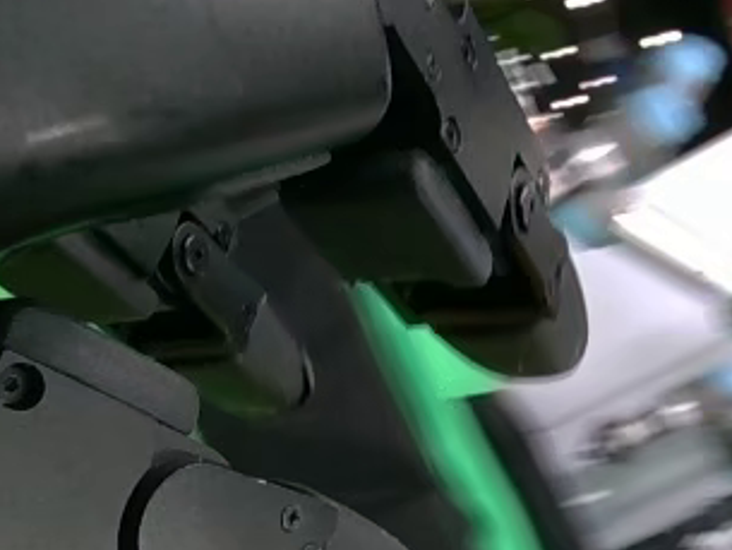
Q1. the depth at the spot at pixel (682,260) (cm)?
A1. 151.7

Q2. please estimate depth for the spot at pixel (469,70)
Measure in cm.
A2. 12.0

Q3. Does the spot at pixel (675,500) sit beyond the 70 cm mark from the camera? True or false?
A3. True.

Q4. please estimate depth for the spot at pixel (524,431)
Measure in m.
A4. 1.251

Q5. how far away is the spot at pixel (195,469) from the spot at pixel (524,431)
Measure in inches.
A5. 46.7

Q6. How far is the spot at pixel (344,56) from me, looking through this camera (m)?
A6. 0.088

